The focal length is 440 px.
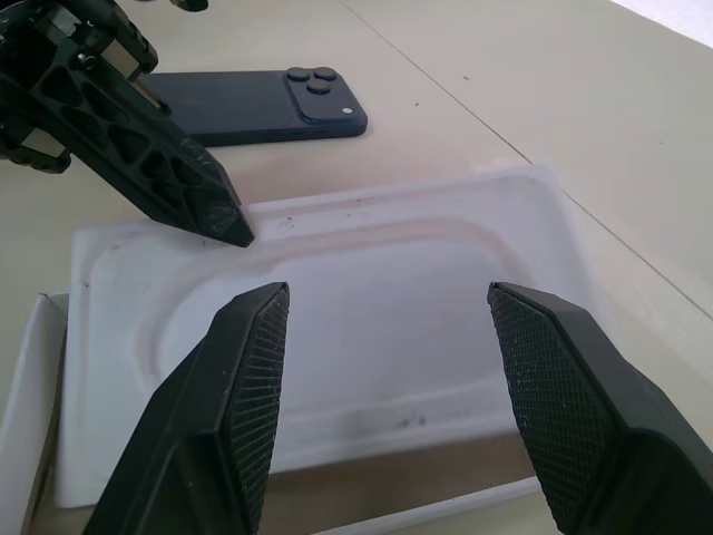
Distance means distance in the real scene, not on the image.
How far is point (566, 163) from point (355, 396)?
0.786 feet

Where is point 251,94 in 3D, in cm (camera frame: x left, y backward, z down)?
(6.4, -28.1, -11.0)

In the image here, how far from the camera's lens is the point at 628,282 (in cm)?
21.9

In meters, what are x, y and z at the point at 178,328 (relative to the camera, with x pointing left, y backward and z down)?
(0.054, -0.137, 0.019)

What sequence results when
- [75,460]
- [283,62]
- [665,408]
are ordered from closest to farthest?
[665,408] < [75,460] < [283,62]

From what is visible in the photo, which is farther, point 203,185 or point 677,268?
point 677,268

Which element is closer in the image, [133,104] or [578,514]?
[578,514]

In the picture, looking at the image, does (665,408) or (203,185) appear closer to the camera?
(665,408)

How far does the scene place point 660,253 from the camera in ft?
0.776

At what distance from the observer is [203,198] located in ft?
0.442

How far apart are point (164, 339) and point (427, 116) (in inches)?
9.56

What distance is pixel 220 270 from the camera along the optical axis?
0.144m

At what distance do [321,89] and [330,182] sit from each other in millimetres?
81

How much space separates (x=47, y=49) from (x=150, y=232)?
0.190 feet

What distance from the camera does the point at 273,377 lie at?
0.267 feet

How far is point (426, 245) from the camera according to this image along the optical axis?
0.150 metres

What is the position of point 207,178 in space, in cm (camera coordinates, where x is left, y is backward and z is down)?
(4.3, -13.3, -2.6)

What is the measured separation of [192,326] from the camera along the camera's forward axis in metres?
0.138

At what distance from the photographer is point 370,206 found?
15.2 cm

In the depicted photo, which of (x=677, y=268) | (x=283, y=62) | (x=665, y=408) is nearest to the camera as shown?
(x=665, y=408)

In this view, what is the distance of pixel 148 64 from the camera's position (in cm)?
15.4

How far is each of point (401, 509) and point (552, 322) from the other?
69mm
